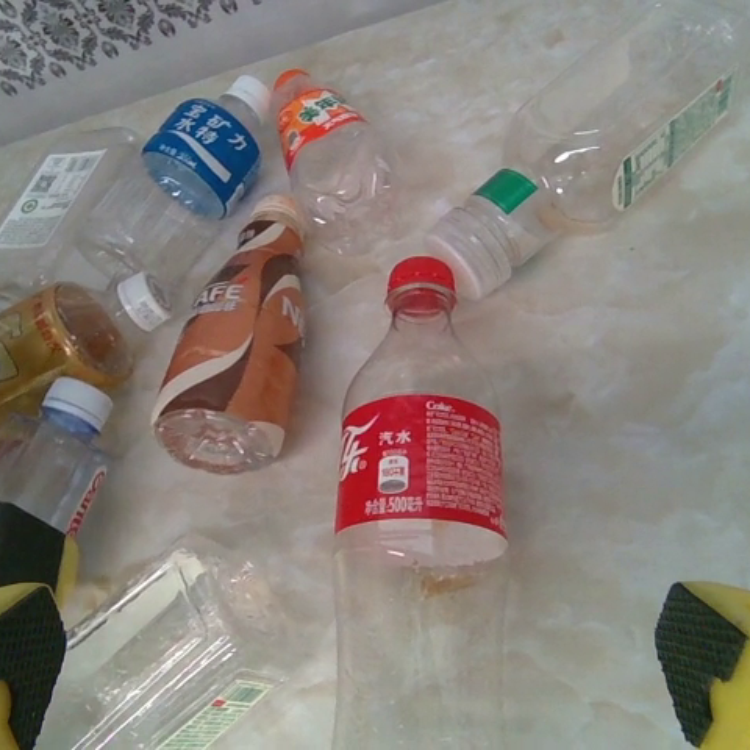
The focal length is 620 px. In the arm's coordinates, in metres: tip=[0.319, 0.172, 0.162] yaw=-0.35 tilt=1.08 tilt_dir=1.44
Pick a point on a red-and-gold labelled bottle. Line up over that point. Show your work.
Red-and-gold labelled bottle: pixel (227, 391)
Spot straight below the gripper: (524, 706)
Gap right in the image ≈ -0.096 m
Gap up in the image ≈ 0.117 m
Image right, in the arm's axes = (cos(yaw), sin(yaw)) = (cos(-0.35), sin(-0.35)) = (0.939, -0.343)
Image up, in the arm's axes = (-sin(yaw), cos(yaw)) = (0.343, 0.939)
Move = gap right × image right + gap up × image up = -0.096 × (0.939, -0.343) + 0.117 × (0.343, 0.939) = (-0.050, 0.143) m
Goal = tip + move = (0.319, 0.172) + (-0.050, 0.143) = (0.269, 0.315) m
Distance to move = √((-0.050)² + 0.143²) = 0.151 m
Lined up before the move (within 0.02 m)? 0.151 ≥ 0.02, so no
